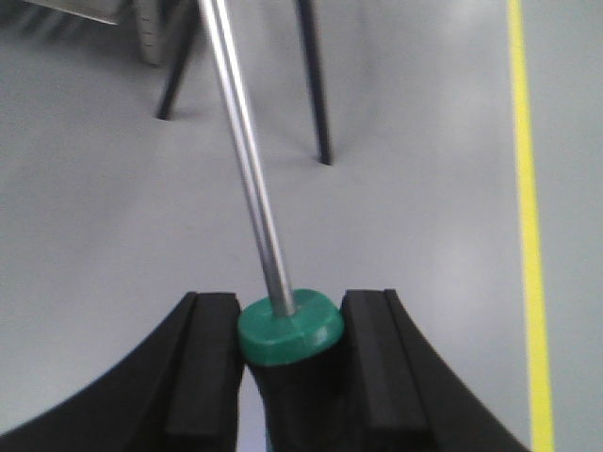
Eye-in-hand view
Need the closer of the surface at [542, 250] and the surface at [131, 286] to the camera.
the surface at [131, 286]
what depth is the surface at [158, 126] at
1.5m
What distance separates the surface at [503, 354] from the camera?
1.2m
